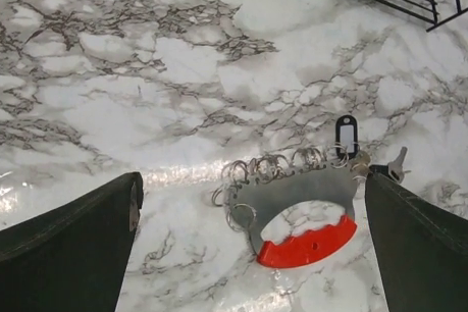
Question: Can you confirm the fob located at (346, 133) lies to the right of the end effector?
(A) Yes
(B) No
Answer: A

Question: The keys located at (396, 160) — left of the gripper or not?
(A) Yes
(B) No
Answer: B

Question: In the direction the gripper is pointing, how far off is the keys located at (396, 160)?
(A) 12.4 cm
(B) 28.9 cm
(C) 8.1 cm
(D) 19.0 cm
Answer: D

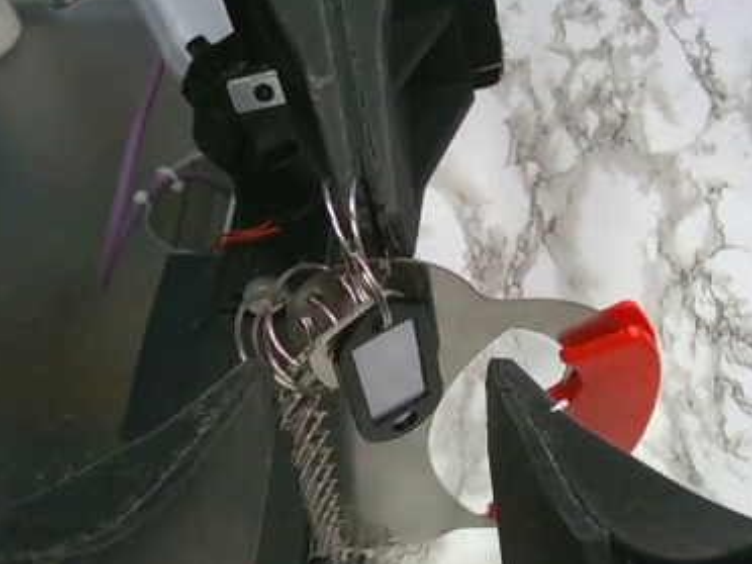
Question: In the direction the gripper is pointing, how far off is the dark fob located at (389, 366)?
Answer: 0.5 cm

